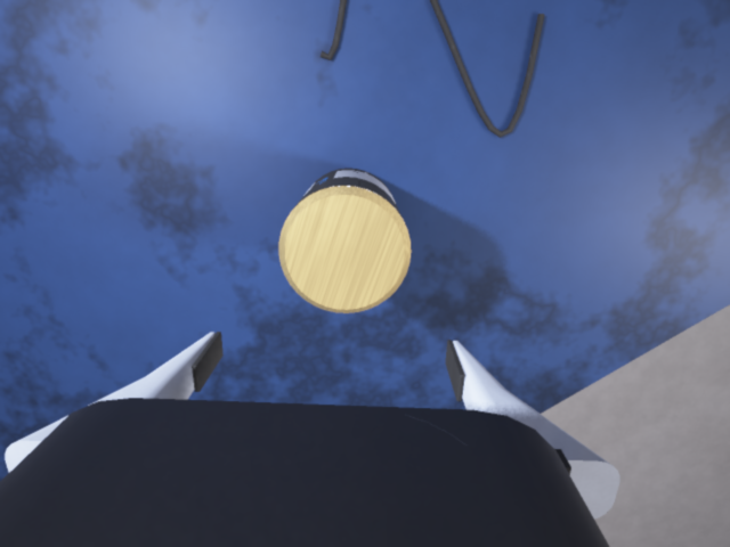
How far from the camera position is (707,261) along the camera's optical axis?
360mm

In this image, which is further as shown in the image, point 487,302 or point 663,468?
point 663,468

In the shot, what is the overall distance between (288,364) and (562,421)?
145.6cm

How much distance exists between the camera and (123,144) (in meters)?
0.325

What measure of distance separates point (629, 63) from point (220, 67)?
291 millimetres

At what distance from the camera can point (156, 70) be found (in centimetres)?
30.9

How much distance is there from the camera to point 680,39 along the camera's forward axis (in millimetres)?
307

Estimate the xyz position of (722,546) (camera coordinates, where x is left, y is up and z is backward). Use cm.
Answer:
(-143.2, -109.4, -174.6)

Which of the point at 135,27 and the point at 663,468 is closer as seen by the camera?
the point at 135,27

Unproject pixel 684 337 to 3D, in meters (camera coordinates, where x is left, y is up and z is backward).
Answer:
(-1.057, -0.213, -1.440)

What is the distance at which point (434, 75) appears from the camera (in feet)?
1.025

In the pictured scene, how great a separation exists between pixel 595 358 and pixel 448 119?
9.74 inches

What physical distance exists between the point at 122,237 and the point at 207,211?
0.238ft

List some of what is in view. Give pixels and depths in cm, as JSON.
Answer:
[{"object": "can", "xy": [345, 243], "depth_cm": 23.8}]

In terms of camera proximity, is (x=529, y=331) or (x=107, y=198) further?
(x=529, y=331)

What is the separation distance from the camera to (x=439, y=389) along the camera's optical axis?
1.302 feet

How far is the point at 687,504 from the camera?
167.2 cm

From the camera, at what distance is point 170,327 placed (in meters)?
0.374
